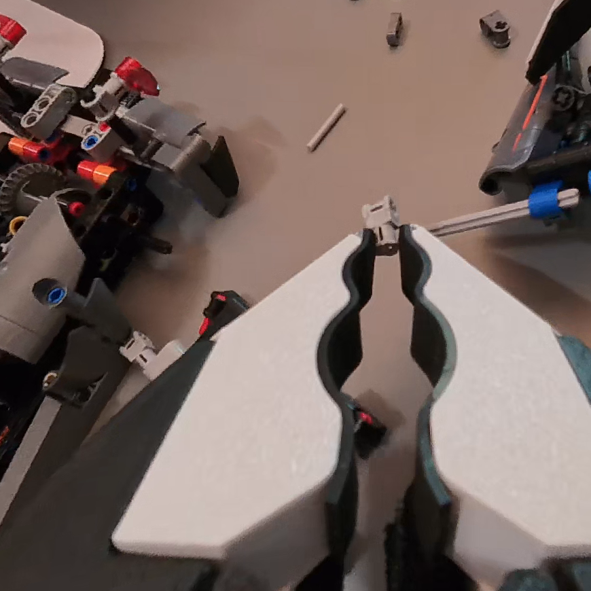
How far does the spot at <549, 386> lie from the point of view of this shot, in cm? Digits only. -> 7.9
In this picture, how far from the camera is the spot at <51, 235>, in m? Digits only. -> 0.184
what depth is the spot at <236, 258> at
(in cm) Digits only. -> 21.3
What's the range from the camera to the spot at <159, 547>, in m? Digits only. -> 0.067
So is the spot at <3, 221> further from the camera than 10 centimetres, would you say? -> yes
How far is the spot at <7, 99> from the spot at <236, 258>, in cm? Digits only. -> 11.4
